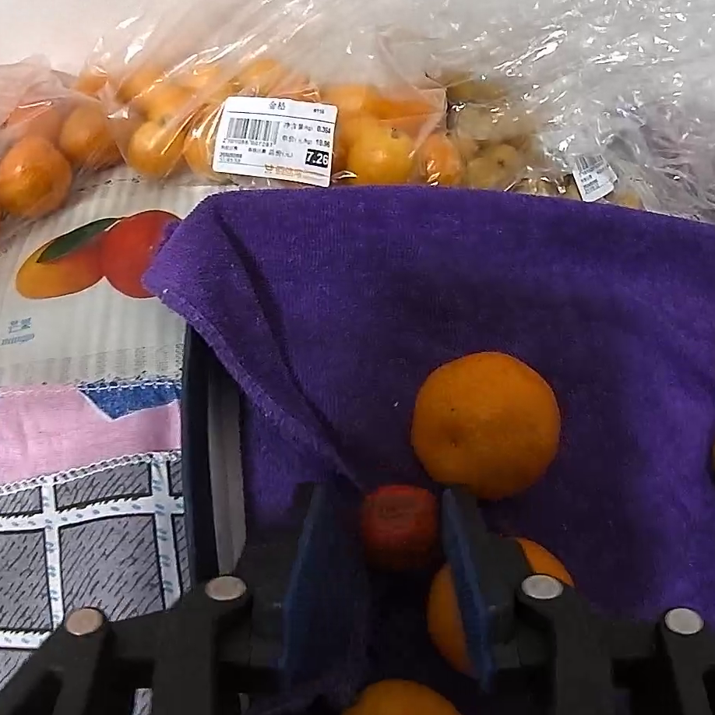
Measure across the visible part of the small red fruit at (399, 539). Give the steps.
Actual span: about 2.4 cm
Opposite edges: (399, 484), (399, 570)
Span in the image = 570 - 484 = 86 px
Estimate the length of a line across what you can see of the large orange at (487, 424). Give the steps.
Actual span: about 4.4 cm
Opposite edges: (416, 398), (558, 450)
Span in the image = sqrt((558 - 416)^2 + (450 - 398)^2) = 151 px
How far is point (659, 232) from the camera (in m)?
0.199
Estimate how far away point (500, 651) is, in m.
0.064
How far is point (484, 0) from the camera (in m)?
0.176
